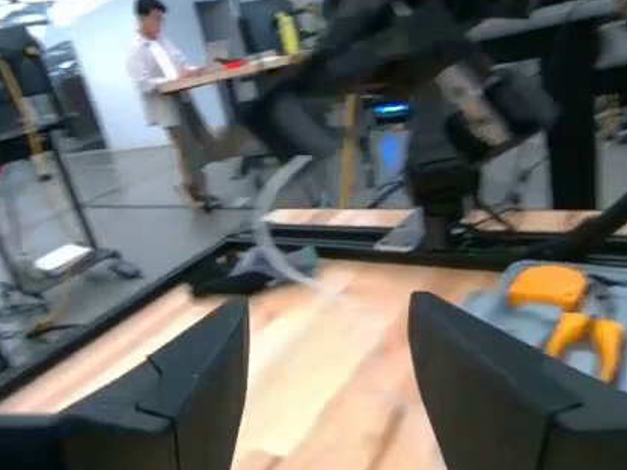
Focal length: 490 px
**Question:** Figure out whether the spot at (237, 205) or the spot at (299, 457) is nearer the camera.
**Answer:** The spot at (299, 457).

